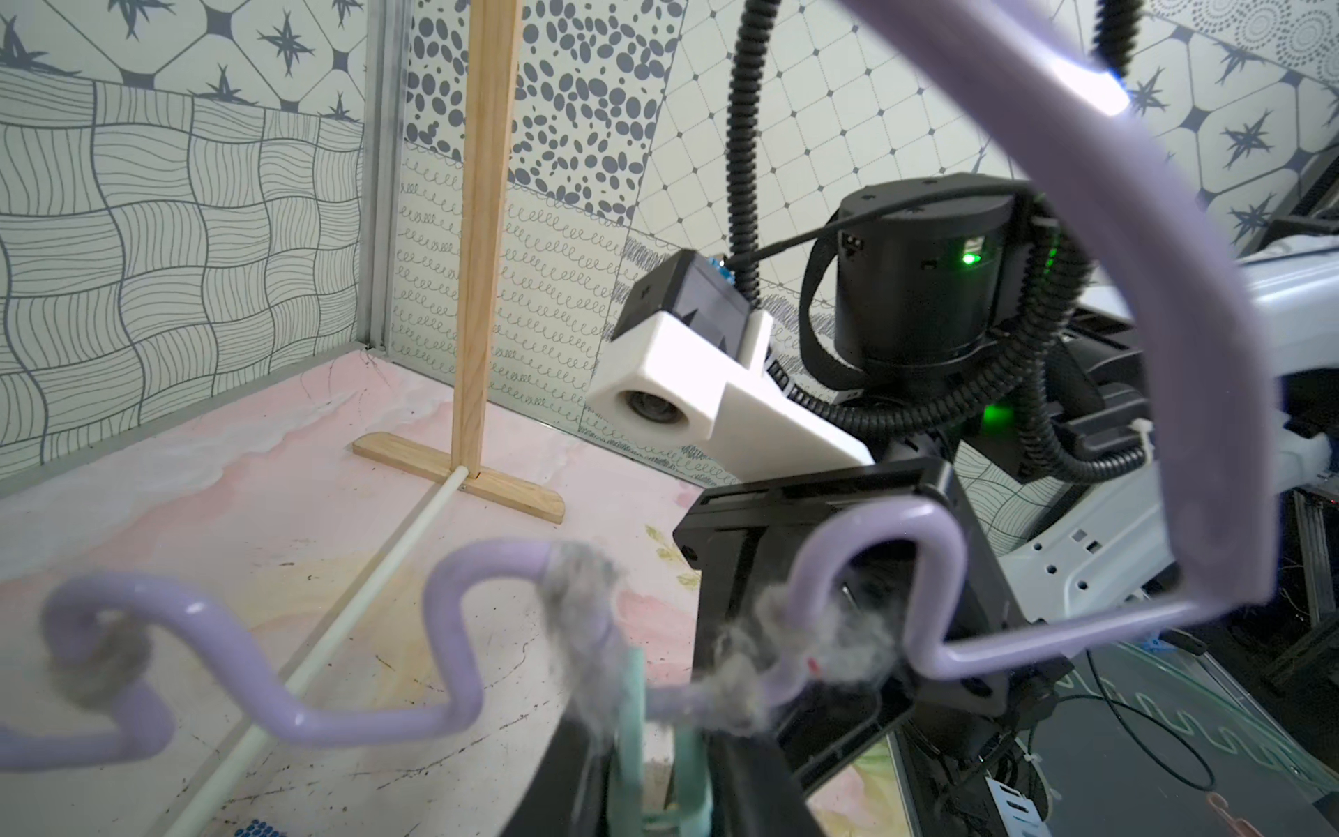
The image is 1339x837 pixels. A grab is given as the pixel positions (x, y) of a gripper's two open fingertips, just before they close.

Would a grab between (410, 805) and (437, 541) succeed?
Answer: No

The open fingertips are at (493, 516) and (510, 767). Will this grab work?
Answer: Yes

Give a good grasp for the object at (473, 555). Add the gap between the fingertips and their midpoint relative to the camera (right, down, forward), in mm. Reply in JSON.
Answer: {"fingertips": [[423, 646], [533, 558]], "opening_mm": 41, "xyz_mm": [-52, 53, 139]}

